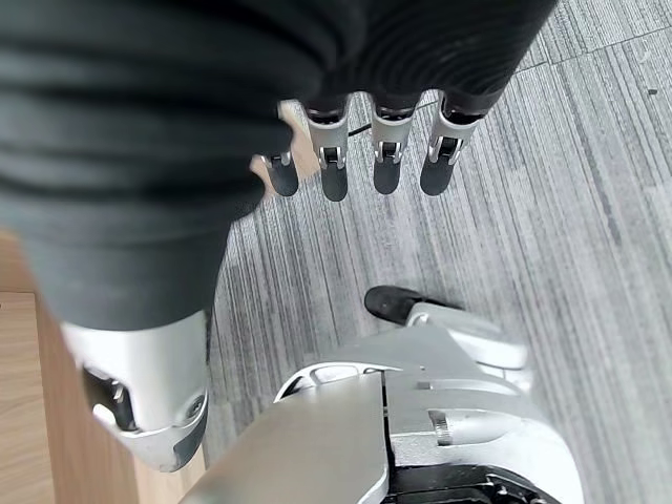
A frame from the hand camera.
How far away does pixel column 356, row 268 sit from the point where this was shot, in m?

0.656 meters

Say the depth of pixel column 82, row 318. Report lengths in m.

0.062 meters

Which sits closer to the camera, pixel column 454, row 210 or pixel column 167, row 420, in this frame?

Pixel column 167, row 420

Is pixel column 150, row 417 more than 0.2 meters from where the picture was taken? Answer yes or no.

No

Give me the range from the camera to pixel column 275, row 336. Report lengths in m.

0.696 meters

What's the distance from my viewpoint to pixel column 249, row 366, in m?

0.708 meters

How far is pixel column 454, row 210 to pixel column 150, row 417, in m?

0.616 meters

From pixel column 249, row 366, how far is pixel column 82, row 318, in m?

0.686 meters

